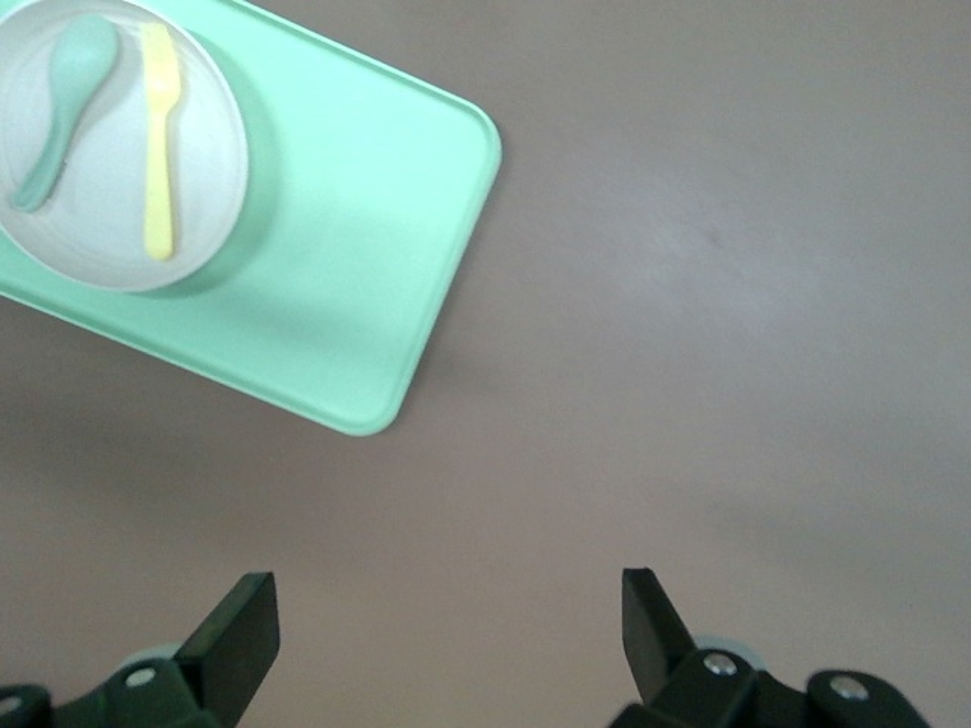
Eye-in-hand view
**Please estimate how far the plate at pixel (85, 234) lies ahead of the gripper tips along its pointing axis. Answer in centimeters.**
Still 29.4 centimeters.

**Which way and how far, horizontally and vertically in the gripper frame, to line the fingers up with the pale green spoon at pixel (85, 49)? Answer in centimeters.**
You'd move 25.8 centimeters to the left and 24.5 centimeters up.

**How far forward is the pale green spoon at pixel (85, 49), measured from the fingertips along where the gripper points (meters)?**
Estimated 0.260 meters.

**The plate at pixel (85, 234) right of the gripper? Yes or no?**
No.

